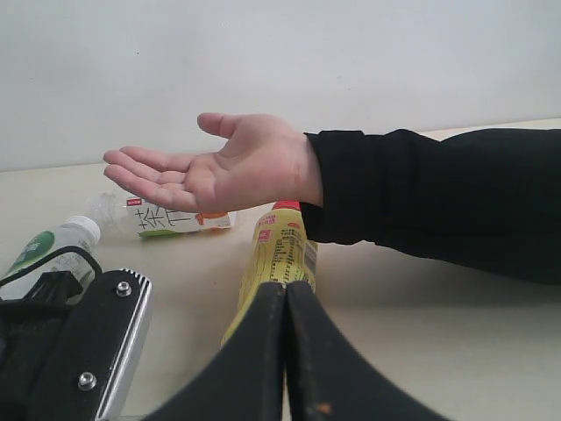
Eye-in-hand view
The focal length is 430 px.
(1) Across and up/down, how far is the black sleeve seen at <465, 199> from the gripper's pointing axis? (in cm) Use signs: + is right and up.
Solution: 12.0, -2.7
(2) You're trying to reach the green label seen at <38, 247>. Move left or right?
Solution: left
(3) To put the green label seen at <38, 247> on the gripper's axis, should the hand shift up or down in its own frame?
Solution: down
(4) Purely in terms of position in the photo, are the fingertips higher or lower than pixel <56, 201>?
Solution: lower
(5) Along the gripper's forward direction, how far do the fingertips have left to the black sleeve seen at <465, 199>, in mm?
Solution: 159
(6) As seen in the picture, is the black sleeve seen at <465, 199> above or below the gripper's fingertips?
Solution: above
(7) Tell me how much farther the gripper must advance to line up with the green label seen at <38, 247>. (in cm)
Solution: 26.4
